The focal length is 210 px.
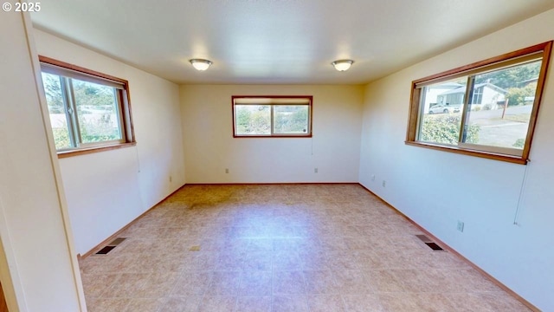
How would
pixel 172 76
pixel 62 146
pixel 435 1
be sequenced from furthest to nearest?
pixel 172 76
pixel 62 146
pixel 435 1

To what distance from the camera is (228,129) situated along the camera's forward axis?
4695mm

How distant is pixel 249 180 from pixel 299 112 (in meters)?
1.98

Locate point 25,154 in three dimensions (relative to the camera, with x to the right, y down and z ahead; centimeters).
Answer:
(-92, 0, 75)

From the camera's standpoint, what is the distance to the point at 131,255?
2.31 metres

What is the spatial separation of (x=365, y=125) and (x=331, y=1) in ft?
11.7

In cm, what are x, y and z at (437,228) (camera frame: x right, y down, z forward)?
(200, 90, 256)

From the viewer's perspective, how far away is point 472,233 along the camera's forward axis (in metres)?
2.12

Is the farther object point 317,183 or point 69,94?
point 317,183

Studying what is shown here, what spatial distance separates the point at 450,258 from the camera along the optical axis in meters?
2.22

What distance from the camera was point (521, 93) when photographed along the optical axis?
1.79m

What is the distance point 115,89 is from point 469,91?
4.44m

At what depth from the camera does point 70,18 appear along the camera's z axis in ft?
5.40

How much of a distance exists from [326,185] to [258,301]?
135 inches

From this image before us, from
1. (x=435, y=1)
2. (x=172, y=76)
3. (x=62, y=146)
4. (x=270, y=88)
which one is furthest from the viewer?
(x=270, y=88)

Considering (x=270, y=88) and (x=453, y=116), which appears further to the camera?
(x=270, y=88)

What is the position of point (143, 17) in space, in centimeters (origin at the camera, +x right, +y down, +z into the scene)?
(-106, -109, 163)

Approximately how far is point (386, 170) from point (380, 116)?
1.05m

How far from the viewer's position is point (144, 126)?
3.39 meters

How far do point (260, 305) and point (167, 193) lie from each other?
10.5 feet

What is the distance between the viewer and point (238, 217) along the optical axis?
3.21m

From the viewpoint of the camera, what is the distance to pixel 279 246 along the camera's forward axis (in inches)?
97.2

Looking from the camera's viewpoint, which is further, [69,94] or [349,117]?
[349,117]
